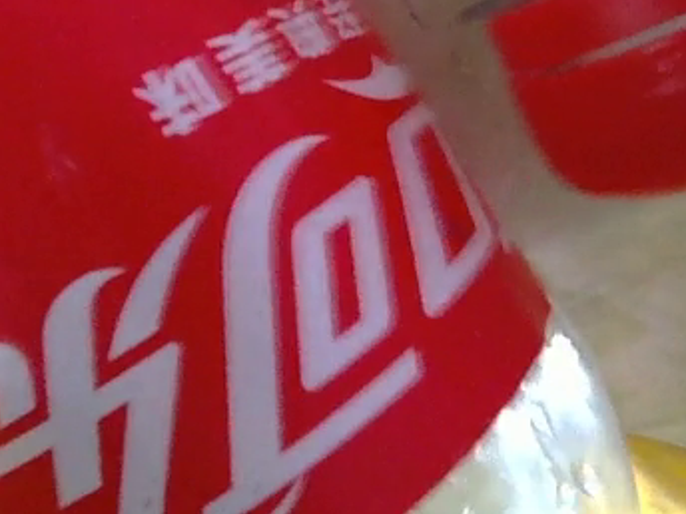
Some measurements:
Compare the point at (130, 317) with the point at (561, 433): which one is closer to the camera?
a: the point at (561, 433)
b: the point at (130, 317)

b

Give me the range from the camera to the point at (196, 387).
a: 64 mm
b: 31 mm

a

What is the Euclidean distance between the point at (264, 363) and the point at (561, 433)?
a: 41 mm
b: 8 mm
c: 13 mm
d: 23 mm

a

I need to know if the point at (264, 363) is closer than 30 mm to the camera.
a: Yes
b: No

b

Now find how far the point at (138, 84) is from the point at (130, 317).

19 mm

